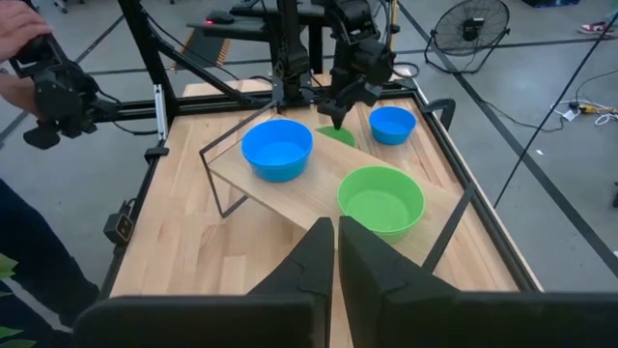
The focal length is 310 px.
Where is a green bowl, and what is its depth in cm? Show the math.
Location: (380, 198)
Opposite edges: (346, 176), (417, 221)
Size in pixels = √((417 − 346)² + (221 − 176)²) = 84 px
Physical size ≈ 11.7 cm
Distance from the camera = focal length × physical size / size in pixels = 310 × 11.7 / 84 = 43.2 cm
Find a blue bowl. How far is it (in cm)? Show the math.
Location: (277, 141)
Opposite edges: (241, 150), (310, 150)
Size in pixels = 310 − 241 = 69 px
Physical size ≈ 11.8 cm
Distance from the camera = focal length × physical size / size in pixels = 310 × 11.8 / 69 = 53.0 cm
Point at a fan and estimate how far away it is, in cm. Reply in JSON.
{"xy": [470, 30], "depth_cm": 255.4}
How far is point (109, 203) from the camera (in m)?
1.806
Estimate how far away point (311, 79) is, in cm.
101.4
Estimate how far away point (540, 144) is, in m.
2.044
